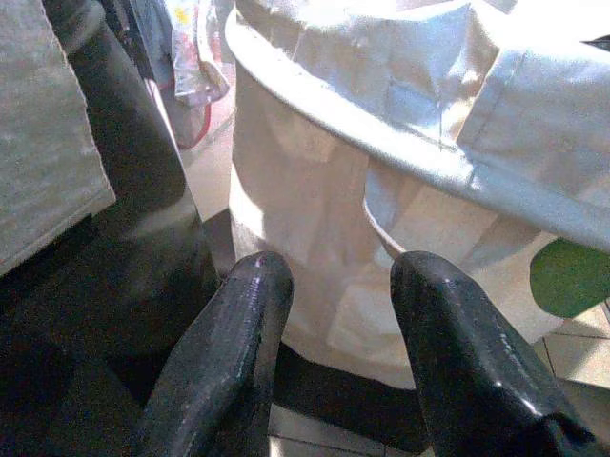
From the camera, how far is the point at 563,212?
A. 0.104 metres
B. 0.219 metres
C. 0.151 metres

C. 0.151 metres

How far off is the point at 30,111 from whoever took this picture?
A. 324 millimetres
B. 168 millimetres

B. 168 millimetres

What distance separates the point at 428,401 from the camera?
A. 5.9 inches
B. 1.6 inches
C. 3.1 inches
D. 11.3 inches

C. 3.1 inches

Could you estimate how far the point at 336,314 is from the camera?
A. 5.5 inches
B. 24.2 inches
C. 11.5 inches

C. 11.5 inches

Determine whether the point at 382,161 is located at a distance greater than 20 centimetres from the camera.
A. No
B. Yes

A. No

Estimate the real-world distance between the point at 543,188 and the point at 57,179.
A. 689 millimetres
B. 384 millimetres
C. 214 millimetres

C. 214 millimetres

